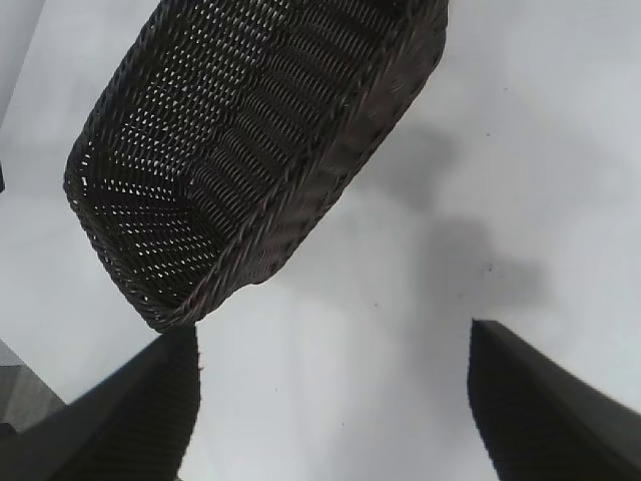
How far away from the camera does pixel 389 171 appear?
1.192 ft

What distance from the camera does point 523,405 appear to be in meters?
0.094

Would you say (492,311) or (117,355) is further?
(117,355)

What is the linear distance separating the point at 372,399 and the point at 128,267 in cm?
18.2

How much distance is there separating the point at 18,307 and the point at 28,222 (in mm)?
97

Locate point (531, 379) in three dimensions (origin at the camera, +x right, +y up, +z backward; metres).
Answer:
(0.036, -0.026, -0.091)

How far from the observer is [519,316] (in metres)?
0.299

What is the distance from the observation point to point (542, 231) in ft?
0.997

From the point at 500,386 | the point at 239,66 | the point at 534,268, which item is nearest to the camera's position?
the point at 500,386

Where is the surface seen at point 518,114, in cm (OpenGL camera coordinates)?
(12.3, 7.3, -32.8)

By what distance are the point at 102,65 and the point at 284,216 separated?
16.23 inches

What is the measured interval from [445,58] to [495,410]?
0.305 metres

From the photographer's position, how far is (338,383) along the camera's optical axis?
0.344 meters

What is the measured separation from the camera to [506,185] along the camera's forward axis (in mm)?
321

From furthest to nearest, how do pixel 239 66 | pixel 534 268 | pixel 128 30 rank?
pixel 128 30, pixel 239 66, pixel 534 268

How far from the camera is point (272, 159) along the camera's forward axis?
0.407m

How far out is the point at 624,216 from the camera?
285mm

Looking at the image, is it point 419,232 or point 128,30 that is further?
point 128,30

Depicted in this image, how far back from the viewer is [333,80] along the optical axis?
1.254ft

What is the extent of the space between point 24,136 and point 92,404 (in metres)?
0.665

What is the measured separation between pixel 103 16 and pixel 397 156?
442 millimetres

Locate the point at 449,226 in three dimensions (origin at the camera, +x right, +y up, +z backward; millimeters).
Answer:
(81, 2, -332)

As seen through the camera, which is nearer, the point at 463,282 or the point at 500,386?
the point at 500,386
